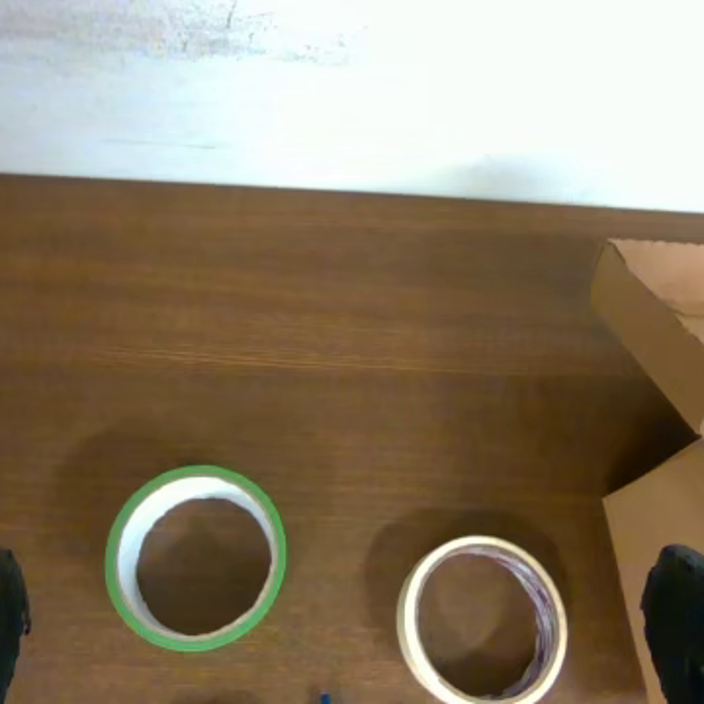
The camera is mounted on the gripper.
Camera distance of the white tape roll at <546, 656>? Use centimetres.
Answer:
Around 34.2 cm.
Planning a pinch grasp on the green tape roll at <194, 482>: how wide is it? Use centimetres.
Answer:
I'd put it at 8.8 cm.
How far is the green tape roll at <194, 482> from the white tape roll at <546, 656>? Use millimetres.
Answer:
Roughly 212 mm in a straight line.
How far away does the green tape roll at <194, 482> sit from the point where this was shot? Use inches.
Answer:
Somewhere near 13.2 in.
